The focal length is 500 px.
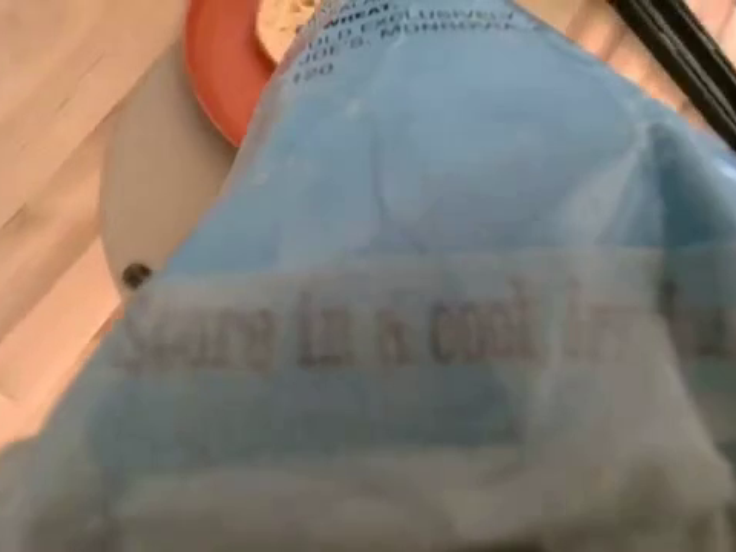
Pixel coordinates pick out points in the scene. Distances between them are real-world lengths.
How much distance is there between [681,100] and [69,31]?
674 mm

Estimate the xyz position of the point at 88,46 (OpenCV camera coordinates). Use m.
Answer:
(-0.209, -0.171, 0.366)

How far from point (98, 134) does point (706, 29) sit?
27.98 inches

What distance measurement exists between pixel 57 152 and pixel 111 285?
0.103 meters

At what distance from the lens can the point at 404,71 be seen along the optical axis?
78 mm

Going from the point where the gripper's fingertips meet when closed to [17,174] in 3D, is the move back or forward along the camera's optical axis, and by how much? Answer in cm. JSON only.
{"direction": "forward", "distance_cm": 23.6}

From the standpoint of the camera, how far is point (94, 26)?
36.9cm

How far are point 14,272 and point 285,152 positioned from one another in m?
0.356

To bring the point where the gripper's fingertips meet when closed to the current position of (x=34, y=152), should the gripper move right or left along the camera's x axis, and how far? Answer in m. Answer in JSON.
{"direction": "left", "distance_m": 0.248}

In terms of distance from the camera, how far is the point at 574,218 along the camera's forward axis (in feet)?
0.201

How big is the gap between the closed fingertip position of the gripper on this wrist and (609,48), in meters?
0.618

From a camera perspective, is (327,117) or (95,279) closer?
(327,117)

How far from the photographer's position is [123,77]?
0.375 m

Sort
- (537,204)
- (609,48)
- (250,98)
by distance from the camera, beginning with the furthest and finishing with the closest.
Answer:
(609,48) → (250,98) → (537,204)

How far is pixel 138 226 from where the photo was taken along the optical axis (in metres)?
0.372

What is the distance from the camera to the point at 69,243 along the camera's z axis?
35.5 centimetres

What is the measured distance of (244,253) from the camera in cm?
6.1

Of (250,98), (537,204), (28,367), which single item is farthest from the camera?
(250,98)

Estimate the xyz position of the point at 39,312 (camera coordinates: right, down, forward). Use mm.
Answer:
(-231, 25, 345)

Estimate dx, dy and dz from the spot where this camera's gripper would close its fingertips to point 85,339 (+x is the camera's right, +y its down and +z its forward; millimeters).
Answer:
(-215, 27, 246)

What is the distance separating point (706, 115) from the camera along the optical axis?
632 mm

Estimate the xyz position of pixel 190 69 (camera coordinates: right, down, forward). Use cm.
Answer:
(-13.4, -15.6, 37.4)

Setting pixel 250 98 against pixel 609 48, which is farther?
pixel 609 48

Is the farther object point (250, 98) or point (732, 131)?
point (732, 131)

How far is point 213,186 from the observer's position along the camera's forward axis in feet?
1.297

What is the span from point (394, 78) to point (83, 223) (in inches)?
13.85
